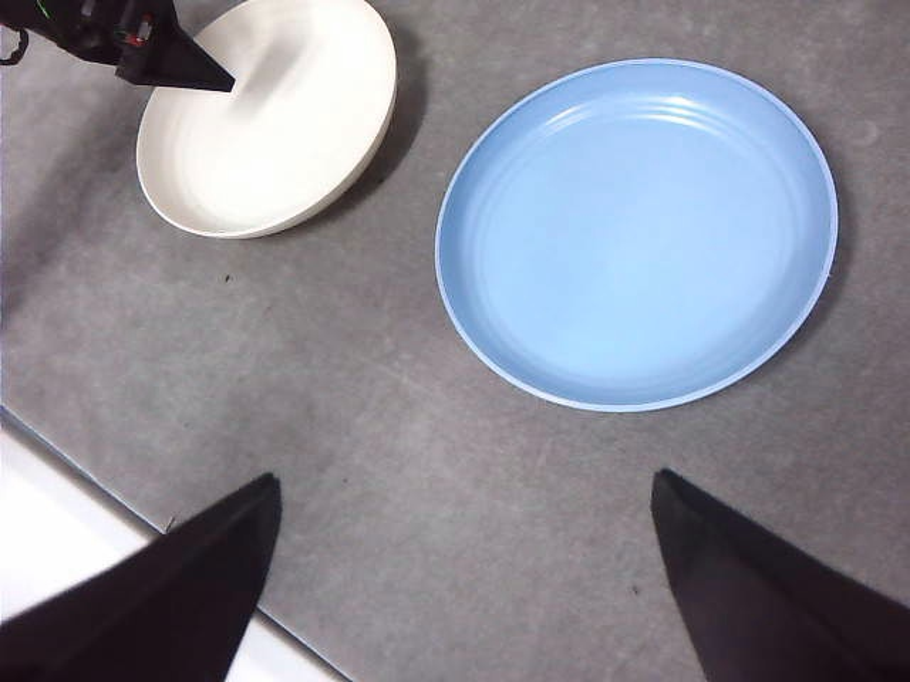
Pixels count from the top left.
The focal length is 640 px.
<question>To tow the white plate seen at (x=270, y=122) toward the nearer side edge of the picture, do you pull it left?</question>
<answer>Yes.</answer>
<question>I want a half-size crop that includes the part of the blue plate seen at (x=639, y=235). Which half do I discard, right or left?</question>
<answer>Left.</answer>
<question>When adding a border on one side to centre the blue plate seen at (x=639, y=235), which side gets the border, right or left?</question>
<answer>Right.</answer>
